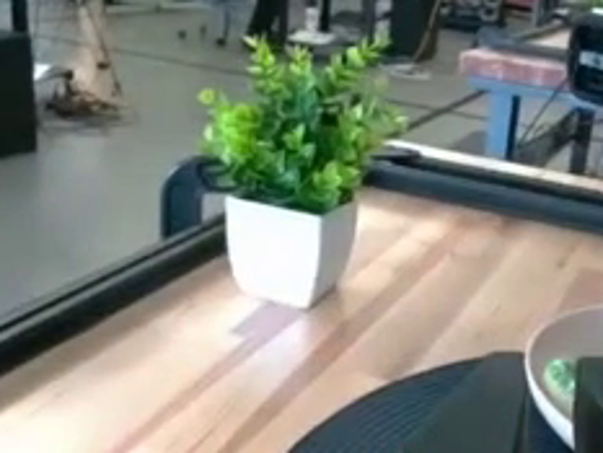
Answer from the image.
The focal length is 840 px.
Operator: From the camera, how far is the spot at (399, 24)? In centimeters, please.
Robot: 394.2 cm.
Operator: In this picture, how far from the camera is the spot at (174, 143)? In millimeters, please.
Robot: 3488 mm.
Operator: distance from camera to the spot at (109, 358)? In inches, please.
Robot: 19.3 in.
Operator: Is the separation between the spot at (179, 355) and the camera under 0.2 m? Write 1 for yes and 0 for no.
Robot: 0
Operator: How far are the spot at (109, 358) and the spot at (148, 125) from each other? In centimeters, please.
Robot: 329.7 cm.
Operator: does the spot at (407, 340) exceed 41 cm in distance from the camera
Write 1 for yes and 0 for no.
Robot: 1
